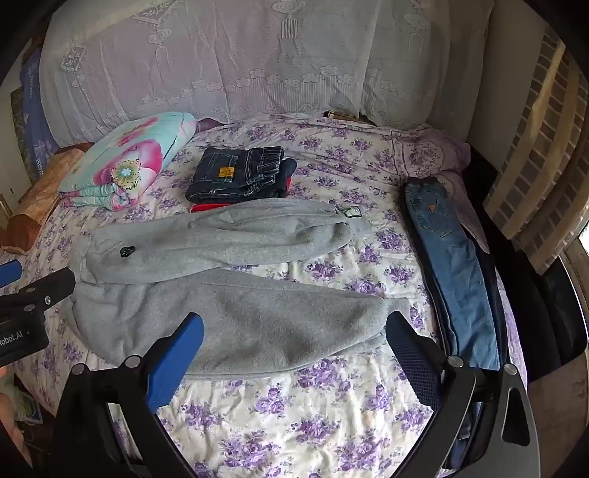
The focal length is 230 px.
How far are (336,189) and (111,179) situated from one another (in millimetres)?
638

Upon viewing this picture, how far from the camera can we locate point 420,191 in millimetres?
575

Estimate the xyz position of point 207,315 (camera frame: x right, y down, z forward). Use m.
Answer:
(-0.144, 0.106, 0.342)

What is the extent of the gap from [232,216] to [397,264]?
0.362 m

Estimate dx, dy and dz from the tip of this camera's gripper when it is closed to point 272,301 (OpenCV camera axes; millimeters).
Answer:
(-40, 47, 239)

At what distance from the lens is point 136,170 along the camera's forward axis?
0.497 meters

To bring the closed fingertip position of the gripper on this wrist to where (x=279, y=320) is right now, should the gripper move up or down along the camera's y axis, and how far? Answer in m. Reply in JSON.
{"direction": "down", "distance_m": 0.074}

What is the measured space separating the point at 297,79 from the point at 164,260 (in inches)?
30.88

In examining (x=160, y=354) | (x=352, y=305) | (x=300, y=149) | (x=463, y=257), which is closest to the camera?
(x=160, y=354)

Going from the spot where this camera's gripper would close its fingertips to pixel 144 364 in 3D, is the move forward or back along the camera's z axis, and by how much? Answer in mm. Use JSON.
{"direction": "back", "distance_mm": 65}

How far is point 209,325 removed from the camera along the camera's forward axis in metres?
0.332

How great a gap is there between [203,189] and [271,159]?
0.605 feet

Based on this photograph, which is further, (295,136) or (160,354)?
(295,136)

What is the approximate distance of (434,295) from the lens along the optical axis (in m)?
0.406

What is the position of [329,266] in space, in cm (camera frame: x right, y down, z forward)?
(6.4, 3.1, 43.4)

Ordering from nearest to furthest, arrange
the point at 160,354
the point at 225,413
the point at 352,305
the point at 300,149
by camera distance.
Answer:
the point at 160,354, the point at 225,413, the point at 352,305, the point at 300,149

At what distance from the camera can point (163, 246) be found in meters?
0.379

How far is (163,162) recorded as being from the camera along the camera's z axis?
60.7 cm

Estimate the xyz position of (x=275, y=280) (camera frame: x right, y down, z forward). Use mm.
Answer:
(-36, 53, 397)

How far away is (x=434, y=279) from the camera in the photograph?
0.423 m

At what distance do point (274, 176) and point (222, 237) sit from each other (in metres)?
0.203

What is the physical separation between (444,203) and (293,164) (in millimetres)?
451

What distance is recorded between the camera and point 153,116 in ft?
2.020

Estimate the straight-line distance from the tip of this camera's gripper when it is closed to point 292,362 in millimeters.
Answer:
213

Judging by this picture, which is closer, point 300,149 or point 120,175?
point 120,175

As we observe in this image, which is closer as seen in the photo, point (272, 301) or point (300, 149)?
point (272, 301)

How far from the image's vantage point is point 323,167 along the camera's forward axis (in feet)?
2.005
